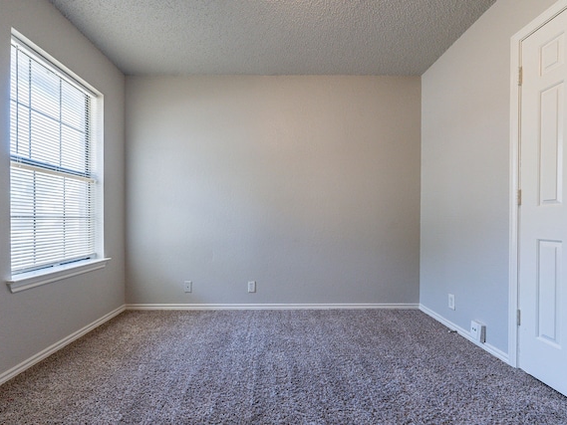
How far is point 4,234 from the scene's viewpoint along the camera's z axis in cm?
170

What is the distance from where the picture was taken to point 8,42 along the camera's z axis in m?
1.72

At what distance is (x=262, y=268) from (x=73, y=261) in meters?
1.73

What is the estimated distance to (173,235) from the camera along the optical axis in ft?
10.1

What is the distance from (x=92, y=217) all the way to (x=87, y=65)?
1346 millimetres

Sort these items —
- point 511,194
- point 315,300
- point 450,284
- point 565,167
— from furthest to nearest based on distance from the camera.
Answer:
point 315,300 > point 450,284 > point 511,194 > point 565,167

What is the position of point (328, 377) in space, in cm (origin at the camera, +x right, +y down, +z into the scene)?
(28, 103, 180)

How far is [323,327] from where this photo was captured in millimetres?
2616

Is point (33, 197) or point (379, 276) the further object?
point (379, 276)

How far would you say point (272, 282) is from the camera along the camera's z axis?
124 inches

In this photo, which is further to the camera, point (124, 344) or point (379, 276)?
point (379, 276)

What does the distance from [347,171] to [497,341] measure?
1.92 m

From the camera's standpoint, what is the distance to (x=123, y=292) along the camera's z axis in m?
3.06

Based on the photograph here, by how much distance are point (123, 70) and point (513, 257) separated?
3804 millimetres

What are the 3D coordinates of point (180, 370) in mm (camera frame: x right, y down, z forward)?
(-671, 1031, 1862)

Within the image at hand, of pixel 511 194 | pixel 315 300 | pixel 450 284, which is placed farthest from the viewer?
pixel 315 300

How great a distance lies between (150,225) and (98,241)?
52cm

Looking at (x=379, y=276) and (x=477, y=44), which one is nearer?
(x=477, y=44)

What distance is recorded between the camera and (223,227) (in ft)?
10.2

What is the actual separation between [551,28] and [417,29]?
0.93 m

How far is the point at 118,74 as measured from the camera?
2948 mm

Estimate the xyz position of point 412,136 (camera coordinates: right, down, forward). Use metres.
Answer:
(1.39, -0.82, 3.17)

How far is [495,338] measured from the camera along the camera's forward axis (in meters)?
2.11
